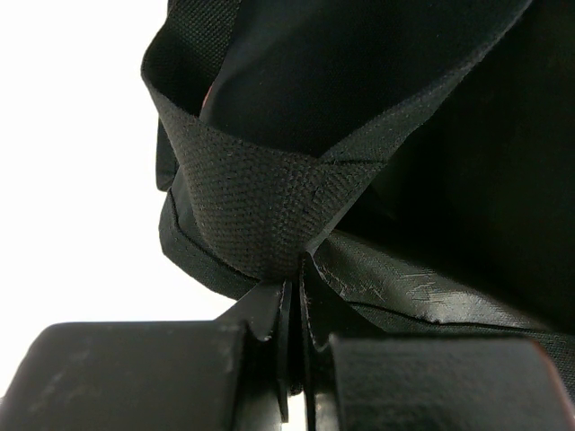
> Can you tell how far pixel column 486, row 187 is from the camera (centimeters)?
23.4
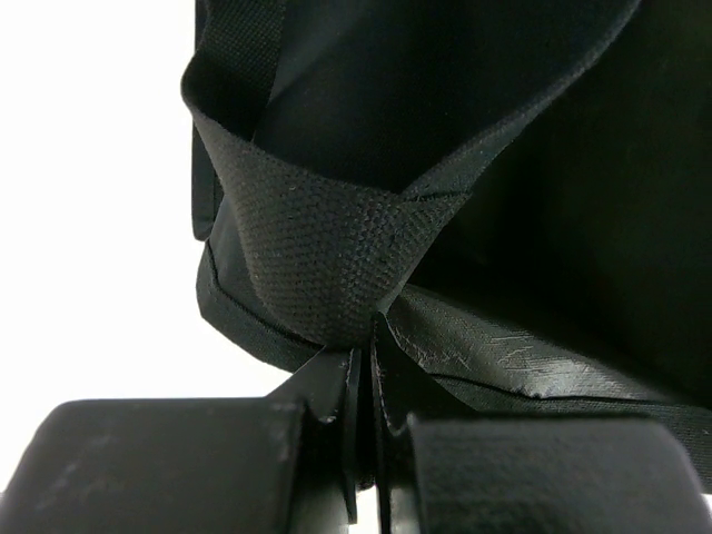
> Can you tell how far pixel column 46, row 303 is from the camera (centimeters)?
27.3
